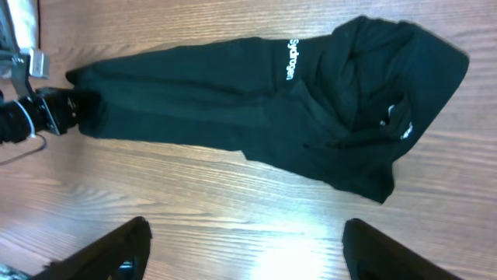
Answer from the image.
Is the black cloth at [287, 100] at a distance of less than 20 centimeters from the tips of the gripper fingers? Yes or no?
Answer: no
